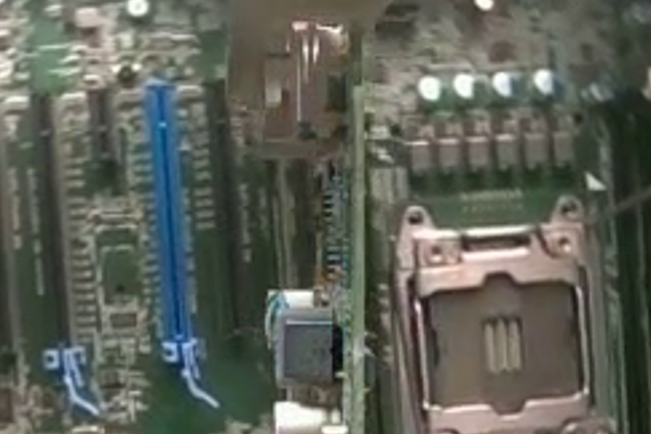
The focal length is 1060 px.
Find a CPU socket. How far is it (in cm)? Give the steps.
Position in the image: (499, 306)
Edge pixels: (396, 348), (602, 337)
Size in pixels = sqrt((602 - 396)^2 + (348 - 337)^2) = 206 px
Real size ≈ 7.5 cm
Depth = focal length * real size / size in pixels = 1060 * 7.5 / 206 = 38.6 cm
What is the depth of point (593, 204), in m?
0.381
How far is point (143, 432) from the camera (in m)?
0.378
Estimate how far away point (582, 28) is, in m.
0.380
